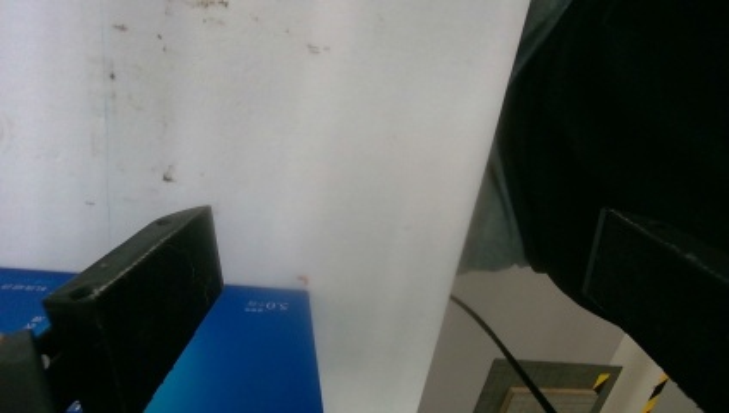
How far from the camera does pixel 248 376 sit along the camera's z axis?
0.725ft

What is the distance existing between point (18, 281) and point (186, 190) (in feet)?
0.425

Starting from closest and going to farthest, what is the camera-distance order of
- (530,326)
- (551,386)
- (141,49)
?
(141,49) → (530,326) → (551,386)

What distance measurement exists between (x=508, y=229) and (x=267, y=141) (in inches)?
11.74

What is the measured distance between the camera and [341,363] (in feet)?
1.188

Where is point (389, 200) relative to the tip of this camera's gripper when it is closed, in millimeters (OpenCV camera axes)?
(12, -11, 206)

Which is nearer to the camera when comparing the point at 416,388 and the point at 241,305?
the point at 241,305

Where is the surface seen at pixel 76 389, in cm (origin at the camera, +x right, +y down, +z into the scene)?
(-4.8, 3.1, 6.1)

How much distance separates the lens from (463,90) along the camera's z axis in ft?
0.986

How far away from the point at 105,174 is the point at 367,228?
0.662ft

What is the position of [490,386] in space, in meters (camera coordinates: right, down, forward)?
(0.437, 0.616, 1.265)

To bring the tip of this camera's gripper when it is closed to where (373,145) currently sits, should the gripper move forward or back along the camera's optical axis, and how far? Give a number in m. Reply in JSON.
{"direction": "forward", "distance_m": 0.188}

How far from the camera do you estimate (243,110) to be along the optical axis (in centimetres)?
27.3

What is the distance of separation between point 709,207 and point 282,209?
0.330 metres

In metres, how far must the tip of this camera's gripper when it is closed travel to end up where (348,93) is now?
0.196

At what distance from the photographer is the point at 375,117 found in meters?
0.294

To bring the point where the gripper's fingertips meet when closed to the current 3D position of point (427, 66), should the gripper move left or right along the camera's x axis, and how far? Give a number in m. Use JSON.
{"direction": "right", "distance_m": 0.039}

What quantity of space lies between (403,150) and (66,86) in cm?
24.1

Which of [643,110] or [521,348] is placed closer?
[643,110]

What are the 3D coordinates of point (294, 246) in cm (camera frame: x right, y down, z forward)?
(-5.7, 3.5, 31.4)

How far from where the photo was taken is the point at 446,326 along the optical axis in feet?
3.751

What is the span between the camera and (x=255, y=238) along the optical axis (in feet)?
1.000

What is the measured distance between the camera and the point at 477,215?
43.5 centimetres

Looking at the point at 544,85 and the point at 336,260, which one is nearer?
the point at 336,260

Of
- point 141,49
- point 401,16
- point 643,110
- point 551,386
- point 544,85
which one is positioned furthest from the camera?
point 551,386

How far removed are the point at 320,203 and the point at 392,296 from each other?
11.6 centimetres

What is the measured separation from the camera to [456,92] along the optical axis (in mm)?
300
